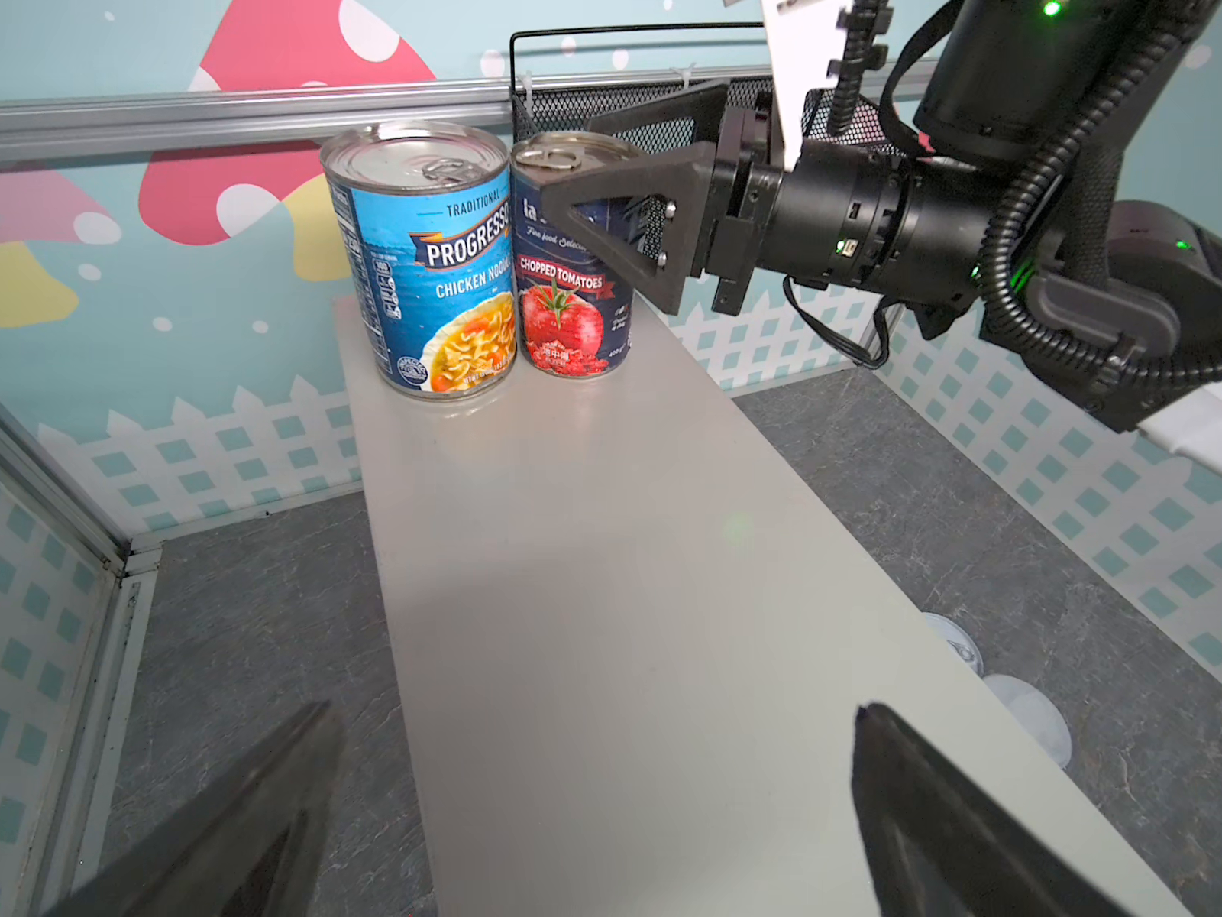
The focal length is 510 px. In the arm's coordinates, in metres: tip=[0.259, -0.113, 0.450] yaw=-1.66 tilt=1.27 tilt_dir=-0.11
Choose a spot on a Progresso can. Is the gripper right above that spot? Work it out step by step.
Progresso can: pixel (417, 176)
Where the gripper would land: (573, 852)
Gap right in the image ~ -0.074 m
Gap up in the image ~ 0.205 m
Image right, in the arm's axes = (cos(yaw), sin(yaw)) = (cos(-1.66), sin(-1.66)) = (-0.089, -0.996)
Image up, in the arm's axes = (-sin(yaw), cos(yaw)) = (0.996, -0.089)
Move = gap right * image right + gap up * image up = -0.074 * (-0.089, -0.996) + 0.205 * (0.996, -0.089) = (0.211, 0.055) m
Goal = tip + move = (0.259, -0.113) + (0.211, 0.055) = (0.470, -0.058) m
Distance to move = sqrt(0.211**2 + 0.055**2) = 0.218 m
Lined up (within 0.02 m)? 0.218 >= 0.02, so no
